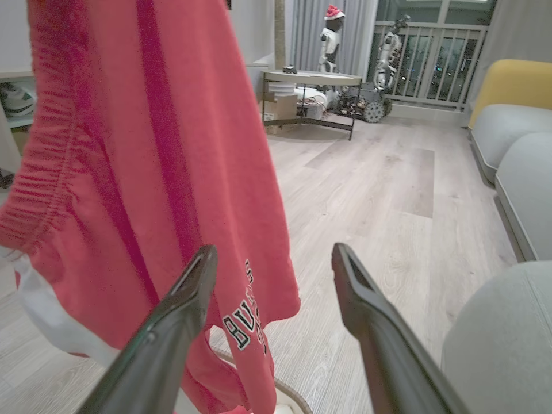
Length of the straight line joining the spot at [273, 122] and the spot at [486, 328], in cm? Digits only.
218.0

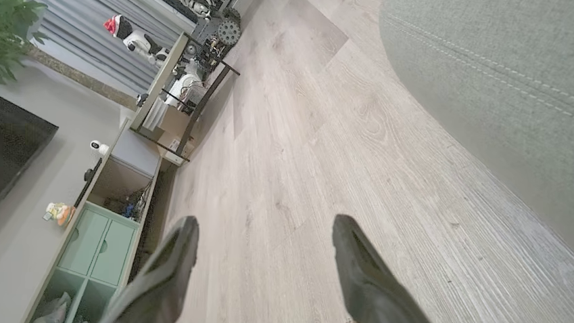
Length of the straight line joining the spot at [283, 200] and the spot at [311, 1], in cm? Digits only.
132.1

